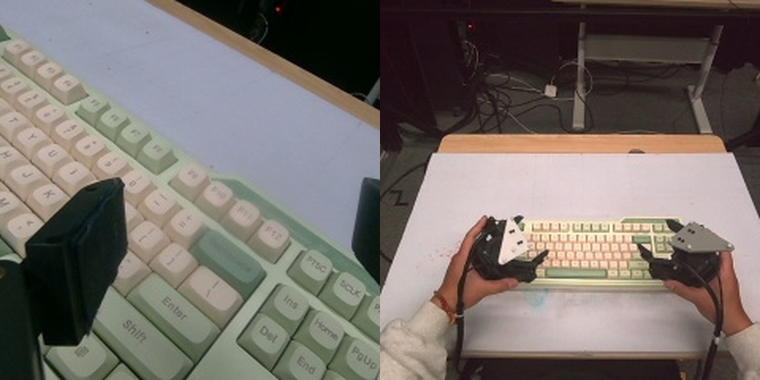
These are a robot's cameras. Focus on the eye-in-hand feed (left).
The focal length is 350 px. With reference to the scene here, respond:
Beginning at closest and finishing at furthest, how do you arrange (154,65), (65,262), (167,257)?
(65,262) → (167,257) → (154,65)

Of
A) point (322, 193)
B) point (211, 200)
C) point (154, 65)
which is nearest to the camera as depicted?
point (211, 200)

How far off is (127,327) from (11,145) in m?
0.131

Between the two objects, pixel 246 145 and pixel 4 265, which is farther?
pixel 246 145

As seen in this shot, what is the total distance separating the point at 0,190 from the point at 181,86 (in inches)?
8.33

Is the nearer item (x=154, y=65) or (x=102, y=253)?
(x=102, y=253)

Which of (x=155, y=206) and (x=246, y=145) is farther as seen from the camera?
(x=246, y=145)

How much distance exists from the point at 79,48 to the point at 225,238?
0.279m

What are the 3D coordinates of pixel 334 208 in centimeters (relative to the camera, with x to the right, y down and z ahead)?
(11.4, 1.4, 26.4)

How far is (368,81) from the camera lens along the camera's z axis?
1.492 m

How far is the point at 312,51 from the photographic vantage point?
167.2 centimetres

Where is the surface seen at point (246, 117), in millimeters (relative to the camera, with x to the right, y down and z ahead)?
(54, -69, 327)

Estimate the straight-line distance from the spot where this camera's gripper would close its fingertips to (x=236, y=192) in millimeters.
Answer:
95

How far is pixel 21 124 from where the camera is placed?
212 mm

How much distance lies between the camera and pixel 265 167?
0.281 metres

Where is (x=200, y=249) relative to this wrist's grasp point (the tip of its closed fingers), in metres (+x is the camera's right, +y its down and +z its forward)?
(-0.011, 0.023, 0.060)

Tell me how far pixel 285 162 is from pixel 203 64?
166 millimetres

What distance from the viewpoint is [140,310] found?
0.500 feet

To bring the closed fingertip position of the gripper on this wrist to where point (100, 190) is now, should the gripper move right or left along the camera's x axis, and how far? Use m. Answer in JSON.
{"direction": "left", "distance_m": 0.039}

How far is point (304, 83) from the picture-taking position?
1.458 ft

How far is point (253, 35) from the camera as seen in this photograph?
70.10 inches

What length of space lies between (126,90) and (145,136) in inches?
4.84

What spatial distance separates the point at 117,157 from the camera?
203 millimetres

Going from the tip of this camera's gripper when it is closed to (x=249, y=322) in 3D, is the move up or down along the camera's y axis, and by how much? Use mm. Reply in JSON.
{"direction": "down", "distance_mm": 55}

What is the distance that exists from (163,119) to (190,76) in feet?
0.283

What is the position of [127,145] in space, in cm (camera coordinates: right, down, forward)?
(-3.8, -2.8, 21.4)

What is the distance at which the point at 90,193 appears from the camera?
0.089 metres
